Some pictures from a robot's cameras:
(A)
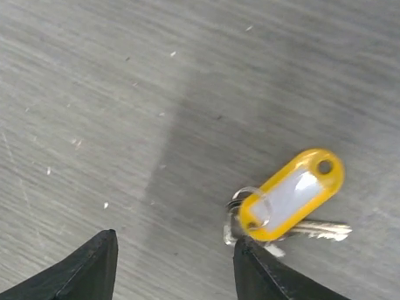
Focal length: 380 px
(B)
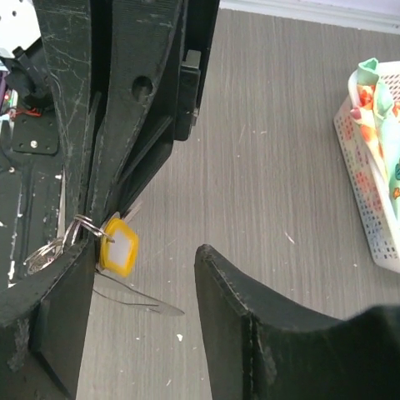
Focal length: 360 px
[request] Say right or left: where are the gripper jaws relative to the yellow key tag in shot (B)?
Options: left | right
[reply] right
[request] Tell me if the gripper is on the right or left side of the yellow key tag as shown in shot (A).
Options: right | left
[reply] left
